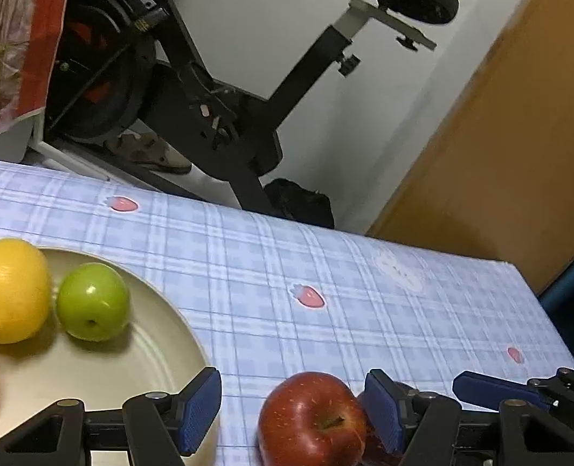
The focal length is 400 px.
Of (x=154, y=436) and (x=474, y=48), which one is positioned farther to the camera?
(x=474, y=48)

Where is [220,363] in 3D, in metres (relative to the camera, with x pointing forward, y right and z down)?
(0.250, -0.044, 0.084)

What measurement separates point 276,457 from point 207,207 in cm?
25.1

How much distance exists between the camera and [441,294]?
41.9 cm

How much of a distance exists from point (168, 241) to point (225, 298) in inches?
2.68

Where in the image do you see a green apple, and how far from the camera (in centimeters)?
(92, 301), 19.6 centimeters

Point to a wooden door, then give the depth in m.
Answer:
[540,122], 0.469 m

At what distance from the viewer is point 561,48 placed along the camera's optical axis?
16.04 inches

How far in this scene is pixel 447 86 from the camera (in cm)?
96.7

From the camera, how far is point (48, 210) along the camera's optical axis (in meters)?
0.283

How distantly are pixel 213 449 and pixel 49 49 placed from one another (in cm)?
99.0

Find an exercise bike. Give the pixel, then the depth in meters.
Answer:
(212,96), 0.716 meters

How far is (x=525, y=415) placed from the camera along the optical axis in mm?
78

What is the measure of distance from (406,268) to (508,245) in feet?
0.887

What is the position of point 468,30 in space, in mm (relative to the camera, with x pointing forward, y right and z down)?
(906, 479, -561)

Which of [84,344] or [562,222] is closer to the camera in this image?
[84,344]

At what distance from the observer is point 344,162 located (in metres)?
1.219

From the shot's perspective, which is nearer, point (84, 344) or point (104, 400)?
point (104, 400)

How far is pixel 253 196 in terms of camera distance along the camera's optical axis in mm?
1032

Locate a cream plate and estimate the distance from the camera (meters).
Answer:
[148,326], 0.236 meters

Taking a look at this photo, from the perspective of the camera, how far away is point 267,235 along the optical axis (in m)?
0.374

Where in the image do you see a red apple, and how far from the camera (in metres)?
(311, 429), 0.178 metres
